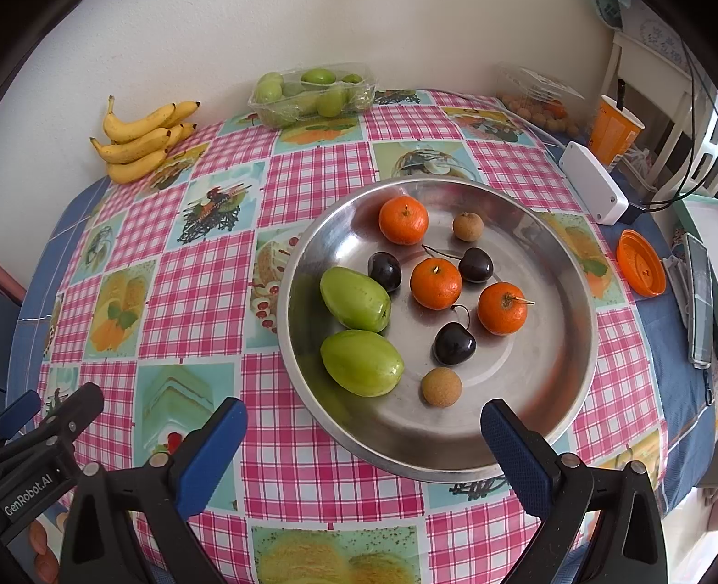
**Question:** Check whether the distance from the camera to pixel (188,281) is below 200 mm. True or false?
**Answer:** False

**Question:** Which of pixel (551,353) or pixel (498,425) is the shorter distance from the camera? Reply in plain English.
**Answer:** Pixel (498,425) is nearer.

**Question:** What's the camera's distance to pixel (136,353)? Reply in plain English.
**Answer:** Depth: 207 mm.

